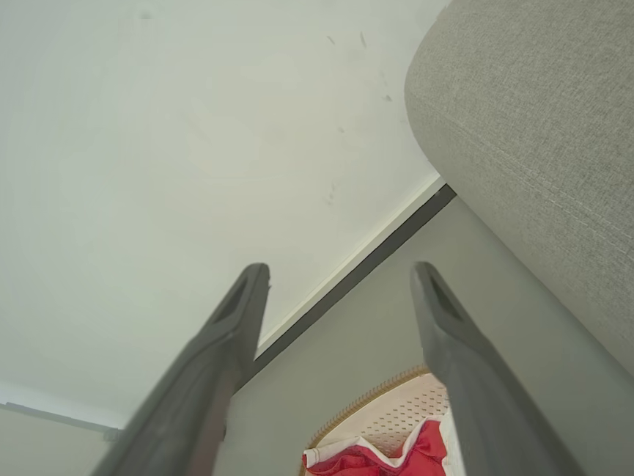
point 191,184 camera distance (cm):
66
point 373,274 → point 256,292 length (cm):
72
foreground pick, point 553,240 vs point 272,246:
point 553,240
